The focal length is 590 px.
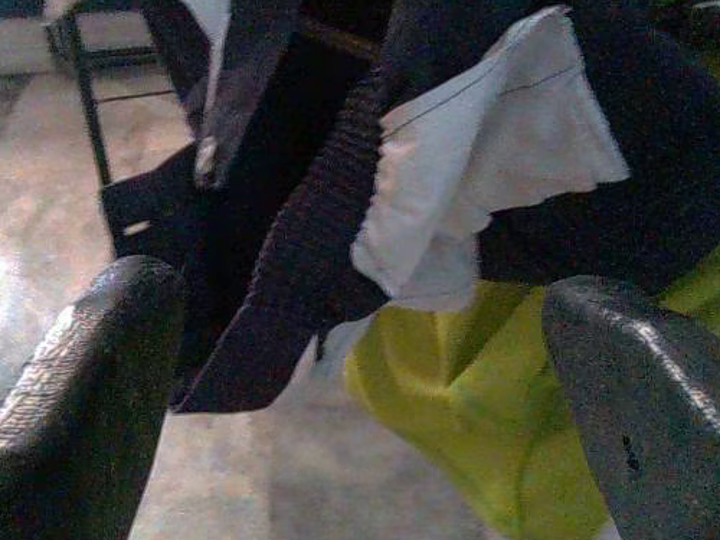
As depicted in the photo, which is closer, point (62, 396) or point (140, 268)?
point (62, 396)

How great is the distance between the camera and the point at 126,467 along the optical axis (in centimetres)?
7.3

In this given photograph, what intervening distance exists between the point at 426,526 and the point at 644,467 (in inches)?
31.57

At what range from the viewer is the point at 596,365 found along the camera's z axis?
85mm

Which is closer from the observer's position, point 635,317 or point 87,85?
point 635,317

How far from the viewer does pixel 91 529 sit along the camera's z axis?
65 millimetres

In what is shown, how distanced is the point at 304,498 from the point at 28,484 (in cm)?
79.9

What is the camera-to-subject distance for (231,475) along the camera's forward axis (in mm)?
797

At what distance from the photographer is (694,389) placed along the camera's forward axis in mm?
67

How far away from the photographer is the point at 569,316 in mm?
93

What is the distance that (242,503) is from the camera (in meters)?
0.775

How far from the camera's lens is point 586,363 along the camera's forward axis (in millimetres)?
88

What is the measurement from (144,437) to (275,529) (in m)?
0.757

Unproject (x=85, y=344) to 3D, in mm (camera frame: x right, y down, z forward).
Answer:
(-32, 9, 67)

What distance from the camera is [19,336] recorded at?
0.872 meters

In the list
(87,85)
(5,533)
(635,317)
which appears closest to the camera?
(5,533)

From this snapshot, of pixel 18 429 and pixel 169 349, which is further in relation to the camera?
pixel 169 349

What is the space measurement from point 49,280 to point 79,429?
1012mm

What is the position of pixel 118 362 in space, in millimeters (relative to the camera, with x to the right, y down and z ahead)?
(-29, 11, 68)

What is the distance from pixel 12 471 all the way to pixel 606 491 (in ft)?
0.242

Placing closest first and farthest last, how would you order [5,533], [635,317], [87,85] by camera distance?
[5,533]
[635,317]
[87,85]

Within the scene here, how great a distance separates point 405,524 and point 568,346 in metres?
0.781

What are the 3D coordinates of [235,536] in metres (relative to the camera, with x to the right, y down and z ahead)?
(-0.160, 0.341, 0.747)
